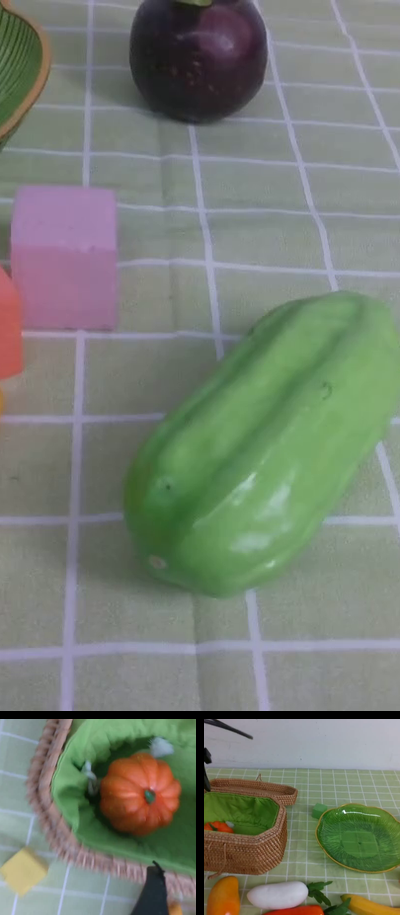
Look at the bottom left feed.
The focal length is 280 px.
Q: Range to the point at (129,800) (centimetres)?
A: It's 26.0 cm away.
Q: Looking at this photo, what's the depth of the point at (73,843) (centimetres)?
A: Roughly 19.5 cm.
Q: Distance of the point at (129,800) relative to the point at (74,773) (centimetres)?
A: roughly 5.7 cm
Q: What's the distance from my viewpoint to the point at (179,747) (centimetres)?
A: Somewhere near 29.8 cm.
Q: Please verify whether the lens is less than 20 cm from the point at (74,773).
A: No
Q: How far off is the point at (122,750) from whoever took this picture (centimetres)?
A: It's 30.0 cm away.
